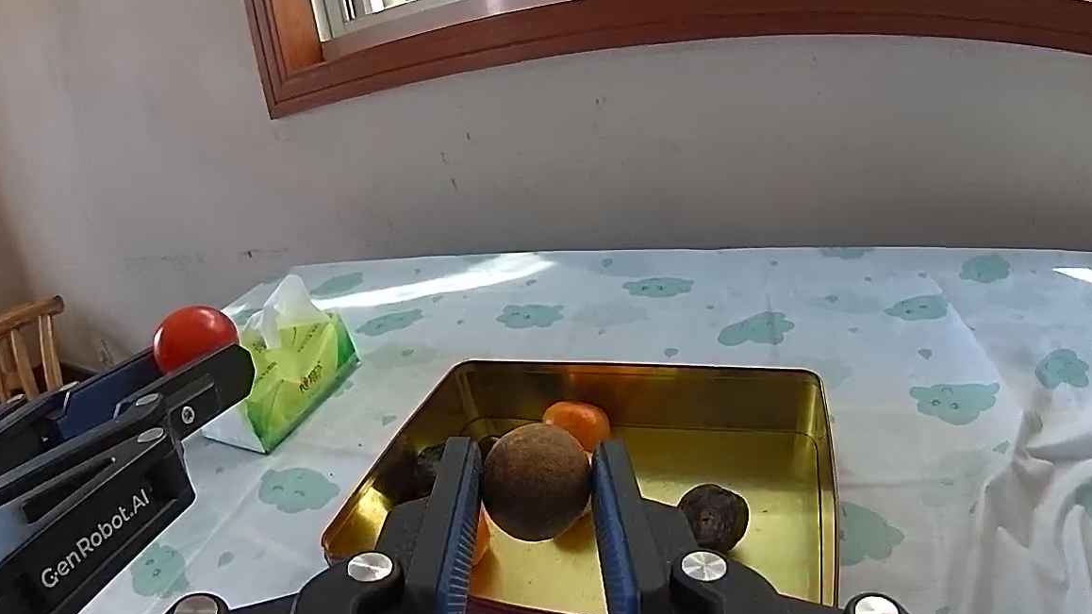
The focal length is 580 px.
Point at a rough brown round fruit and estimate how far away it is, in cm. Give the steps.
Location: (536, 482)
Endpoints: (536, 423), (536, 540)
Span in the image = 540 - 423 = 117 px
True span ≈ 2.5 cm
Distance = focal length × true span / span in the image = 580 × 2.5 / 117 = 12.4 cm
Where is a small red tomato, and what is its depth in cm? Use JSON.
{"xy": [190, 333], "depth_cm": 16.7}
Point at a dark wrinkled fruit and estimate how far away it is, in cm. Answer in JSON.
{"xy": [714, 512], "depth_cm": 26.0}
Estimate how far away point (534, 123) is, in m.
0.727
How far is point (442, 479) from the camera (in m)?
0.104
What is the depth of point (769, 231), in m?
0.673
